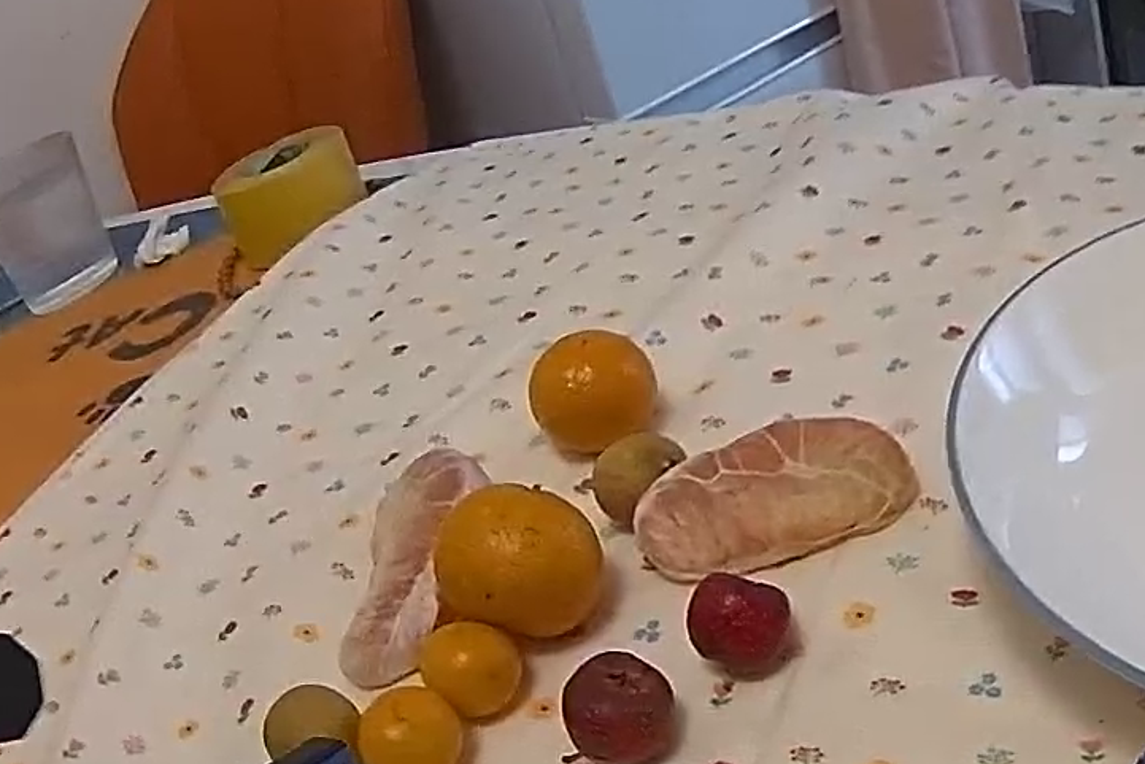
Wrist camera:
- If the small dark red fruit at (737, 620) and the tape roll at (296, 181) traded places in a tray, with the tape roll at (296, 181) moving to where the small dark red fruit at (737, 620) is, which way in the image would the tape roll at (296, 181) move, left or right? Format: JSON
- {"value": "right"}
- To pass between the small dark red fruit at (737, 620) and the tape roll at (296, 181) without going around either, which side of the tape roll at (296, 181) should the fingers skim past, left or right? Format: JSON
- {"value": "right"}
